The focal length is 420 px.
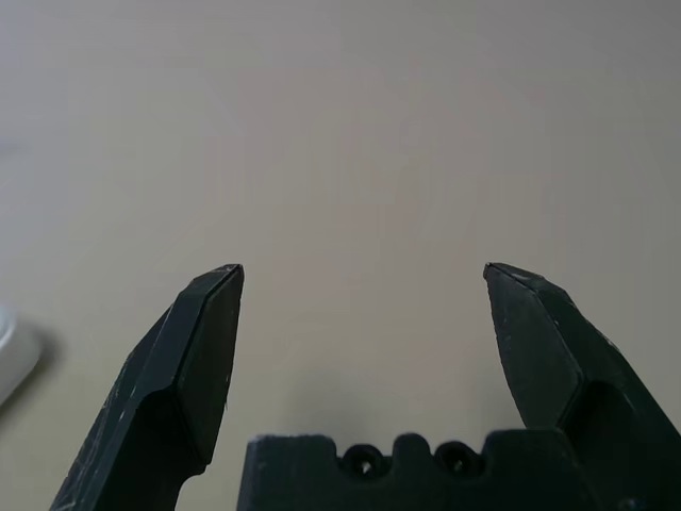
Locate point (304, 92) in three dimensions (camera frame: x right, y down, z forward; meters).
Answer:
(-0.028, -0.155, 0.400)

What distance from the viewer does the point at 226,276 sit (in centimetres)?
11.1

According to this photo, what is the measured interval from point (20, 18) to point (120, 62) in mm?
207

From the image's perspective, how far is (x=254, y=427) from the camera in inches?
6.95

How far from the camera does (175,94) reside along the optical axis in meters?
0.387

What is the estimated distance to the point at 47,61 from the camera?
42.9cm

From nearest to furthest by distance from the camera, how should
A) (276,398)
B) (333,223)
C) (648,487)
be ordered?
(648,487)
(276,398)
(333,223)

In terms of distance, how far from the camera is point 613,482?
0.239 feet

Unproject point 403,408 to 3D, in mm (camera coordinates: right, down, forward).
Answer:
(31, 68, 184)

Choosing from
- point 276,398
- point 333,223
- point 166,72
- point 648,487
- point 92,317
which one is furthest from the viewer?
point 166,72

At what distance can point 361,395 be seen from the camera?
188 mm

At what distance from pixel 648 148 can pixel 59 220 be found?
0.454m

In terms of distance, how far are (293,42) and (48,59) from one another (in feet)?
0.856

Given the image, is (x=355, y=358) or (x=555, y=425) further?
(x=355, y=358)

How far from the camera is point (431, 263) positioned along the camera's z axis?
0.246 m

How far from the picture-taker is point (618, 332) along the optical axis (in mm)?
216

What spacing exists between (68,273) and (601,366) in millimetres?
251

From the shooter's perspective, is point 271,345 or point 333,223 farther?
point 333,223

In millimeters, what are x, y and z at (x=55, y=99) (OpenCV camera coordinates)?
(-249, -138, 371)

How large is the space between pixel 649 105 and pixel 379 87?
0.269 metres

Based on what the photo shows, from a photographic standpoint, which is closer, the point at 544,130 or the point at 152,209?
the point at 152,209

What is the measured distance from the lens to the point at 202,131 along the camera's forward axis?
34.0 centimetres

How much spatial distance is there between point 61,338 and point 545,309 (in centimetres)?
21.3
